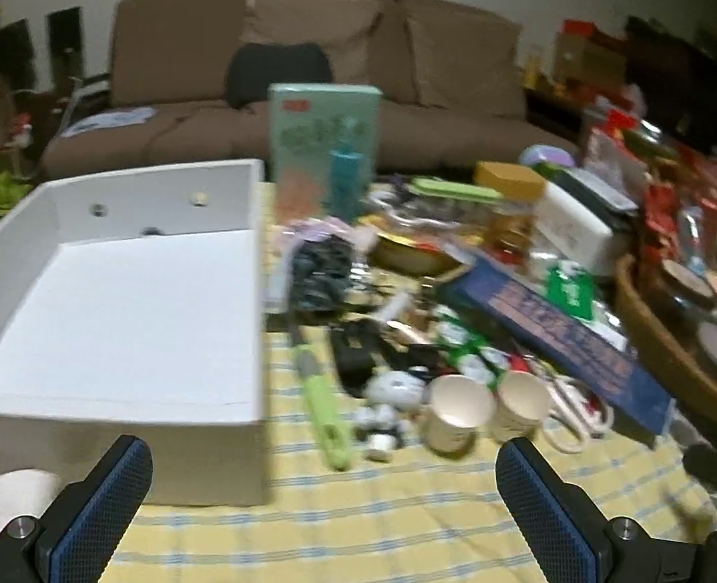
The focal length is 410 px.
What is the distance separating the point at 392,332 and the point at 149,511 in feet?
0.873

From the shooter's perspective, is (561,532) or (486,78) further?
(486,78)

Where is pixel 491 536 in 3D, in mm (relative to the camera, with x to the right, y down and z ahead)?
(97, 167, 239)

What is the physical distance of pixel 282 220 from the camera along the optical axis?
1.848 feet

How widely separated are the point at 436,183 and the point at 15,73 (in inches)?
75.03

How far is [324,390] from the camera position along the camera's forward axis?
322 mm

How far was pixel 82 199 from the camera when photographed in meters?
0.454

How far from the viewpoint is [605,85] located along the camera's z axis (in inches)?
68.50

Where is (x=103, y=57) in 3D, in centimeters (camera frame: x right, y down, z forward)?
(-108.3, -106.7, 134.0)

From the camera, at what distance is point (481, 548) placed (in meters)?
0.231

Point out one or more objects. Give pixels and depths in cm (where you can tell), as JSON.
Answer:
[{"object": "white container", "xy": [573, 230], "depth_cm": 53.9}, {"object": "long blue box", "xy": [559, 334], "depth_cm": 36.2}, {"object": "brown sofa", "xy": [392, 59], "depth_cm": 149.3}, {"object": "teal carton", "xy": [322, 150]}, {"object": "empty white box", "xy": [105, 300], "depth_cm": 39.5}, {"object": "yellow checked tablecloth", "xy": [359, 534], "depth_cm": 23.7}]

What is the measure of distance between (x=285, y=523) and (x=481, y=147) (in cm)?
125.2

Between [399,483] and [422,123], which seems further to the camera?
[422,123]

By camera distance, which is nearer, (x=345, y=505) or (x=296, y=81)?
(x=345, y=505)

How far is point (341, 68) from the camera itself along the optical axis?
1404mm

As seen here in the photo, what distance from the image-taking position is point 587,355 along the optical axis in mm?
345

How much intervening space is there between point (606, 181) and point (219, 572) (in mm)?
726

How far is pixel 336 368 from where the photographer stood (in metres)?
0.339
